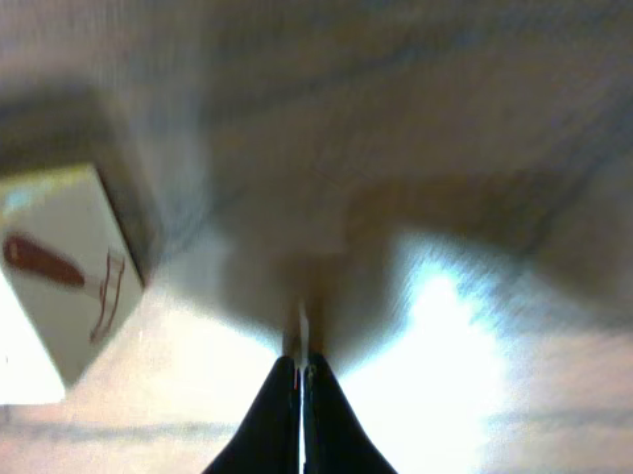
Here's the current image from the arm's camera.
the point at (148, 277) camera distance ... 91 mm
the point at (108, 369) observed depth ... 106 mm
measured distance the point at (613, 336) to the point at (127, 328) ... 102 mm
nearest pick (the point at (127, 328), the point at (455, 38)) ... the point at (455, 38)
camera range to the point at (613, 336) ... 84 mm
